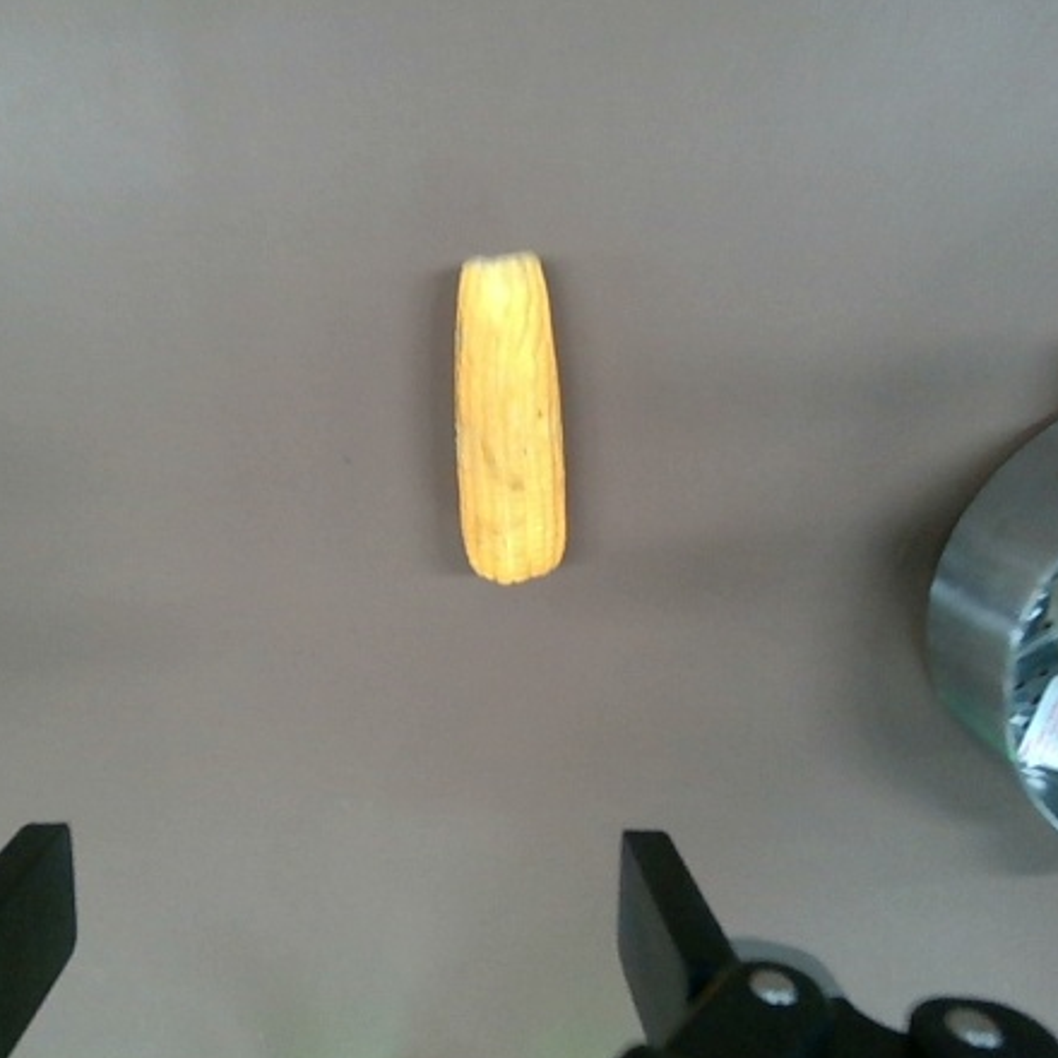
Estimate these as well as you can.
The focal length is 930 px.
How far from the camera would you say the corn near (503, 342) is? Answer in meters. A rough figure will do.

0.41

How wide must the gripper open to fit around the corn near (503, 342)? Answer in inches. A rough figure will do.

2

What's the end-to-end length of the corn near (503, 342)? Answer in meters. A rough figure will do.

0.15

